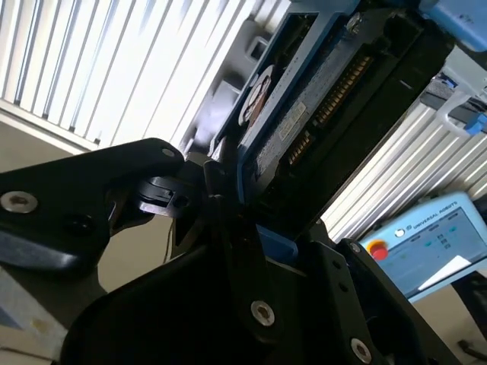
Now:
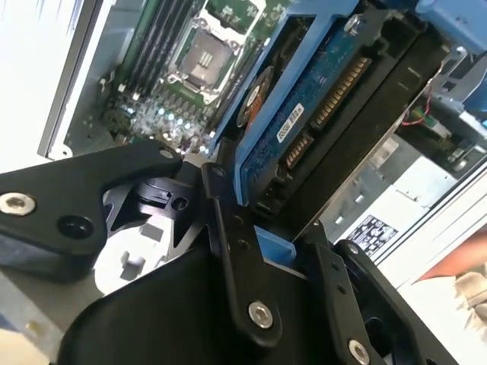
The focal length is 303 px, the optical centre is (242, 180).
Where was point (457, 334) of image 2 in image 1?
out of view
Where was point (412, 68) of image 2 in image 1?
moved
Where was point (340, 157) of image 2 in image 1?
moved
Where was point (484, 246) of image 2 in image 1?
out of view
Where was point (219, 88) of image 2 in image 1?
out of view
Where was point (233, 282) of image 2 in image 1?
on the gripper
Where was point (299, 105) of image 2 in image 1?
moved
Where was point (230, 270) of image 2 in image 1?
on the gripper
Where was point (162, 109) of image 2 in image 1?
out of view
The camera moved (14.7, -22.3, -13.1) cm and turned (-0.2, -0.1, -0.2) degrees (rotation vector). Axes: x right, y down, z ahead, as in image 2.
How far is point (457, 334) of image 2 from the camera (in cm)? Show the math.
In image 1: out of view, so can't triangulate
Depth ≈ 75.2 cm
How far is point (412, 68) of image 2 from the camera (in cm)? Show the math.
In image 1: it moved, so can't triangulate
Depth ≈ 8.6 cm
